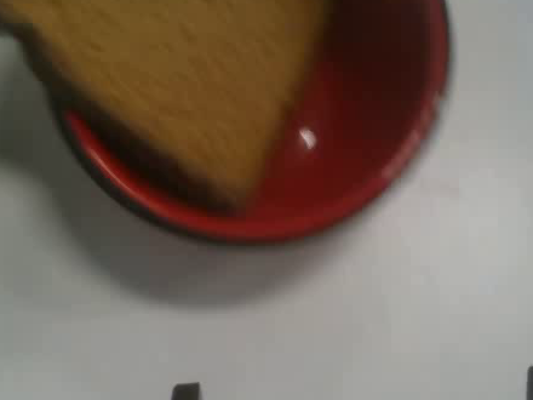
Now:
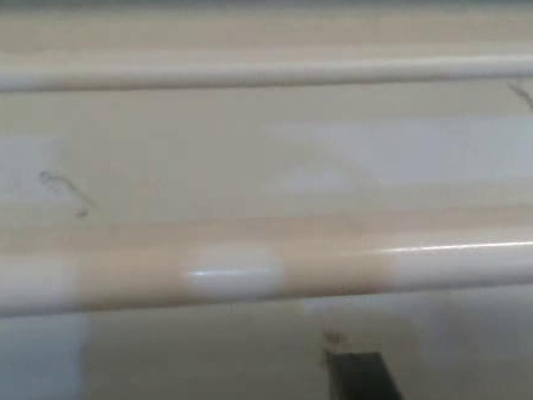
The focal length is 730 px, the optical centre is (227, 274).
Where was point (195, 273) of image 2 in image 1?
out of view
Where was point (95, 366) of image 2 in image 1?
out of view
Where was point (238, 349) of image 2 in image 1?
out of view
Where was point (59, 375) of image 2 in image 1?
out of view
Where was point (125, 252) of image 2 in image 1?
out of view
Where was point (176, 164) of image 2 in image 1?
out of view
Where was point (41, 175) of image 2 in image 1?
out of view
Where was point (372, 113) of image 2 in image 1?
out of view
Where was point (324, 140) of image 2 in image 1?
out of view
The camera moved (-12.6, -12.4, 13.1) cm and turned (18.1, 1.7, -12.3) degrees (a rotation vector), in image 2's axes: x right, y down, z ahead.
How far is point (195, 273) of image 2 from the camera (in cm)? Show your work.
In image 1: out of view, so can't triangulate
Depth by eye ≈ 15.3 cm
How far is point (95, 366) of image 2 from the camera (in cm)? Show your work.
In image 1: out of view, so can't triangulate
Depth by eye ≈ 26.9 cm
